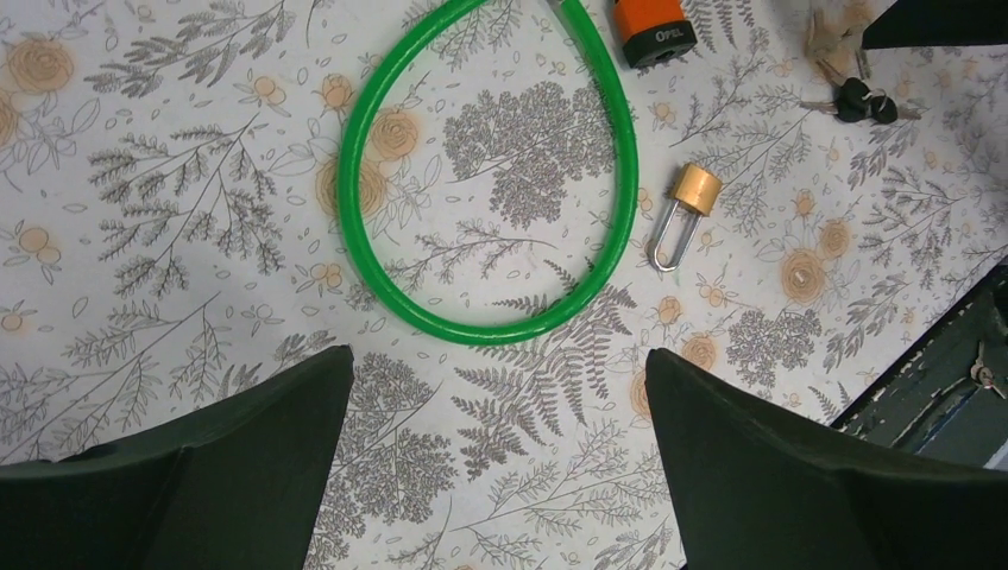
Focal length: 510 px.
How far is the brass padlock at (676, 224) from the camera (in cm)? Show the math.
Real size ≈ 7.2 cm
Opposite edges: (653, 264), (708, 171)
Size in pixels = √((708 − 653)² + (264 − 171)²) = 108 px
Distance from the camera = focal length × real size / size in pixels = 510 × 7.2 / 108 = 34.0 cm
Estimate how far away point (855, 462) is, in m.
0.068
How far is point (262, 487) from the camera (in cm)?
9.5
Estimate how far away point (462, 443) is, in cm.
31.4
